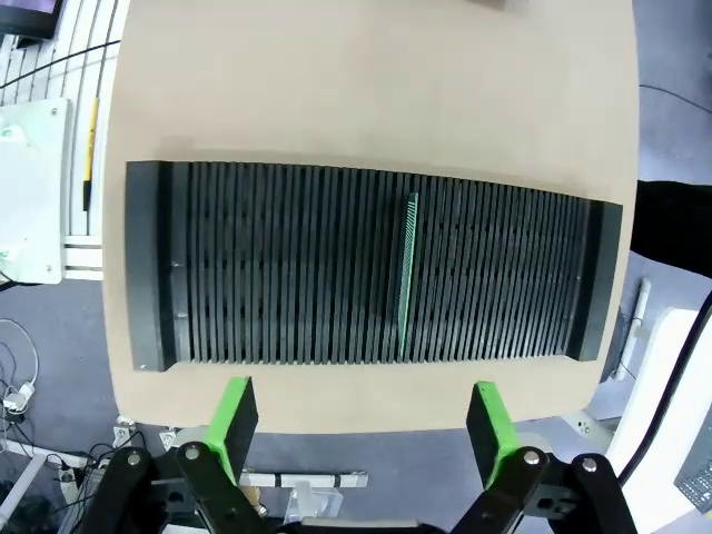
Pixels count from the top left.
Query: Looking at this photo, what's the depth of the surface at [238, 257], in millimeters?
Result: ~328 mm
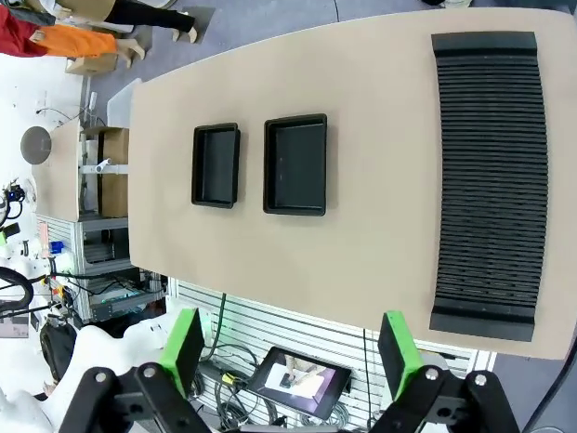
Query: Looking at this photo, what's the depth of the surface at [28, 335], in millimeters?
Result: ~2177 mm
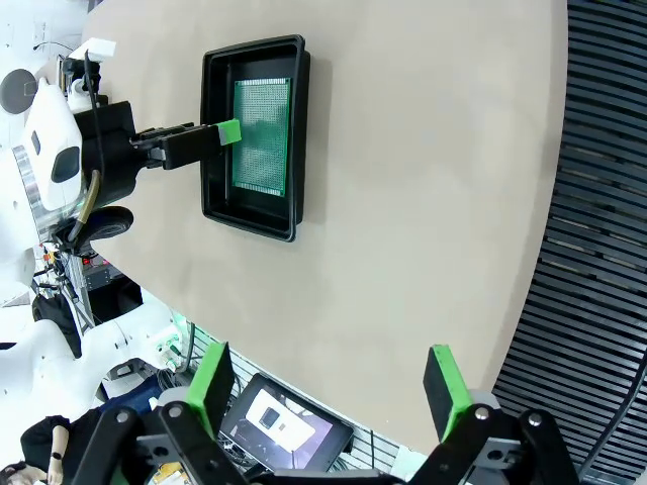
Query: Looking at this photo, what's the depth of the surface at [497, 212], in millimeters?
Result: ~245 mm
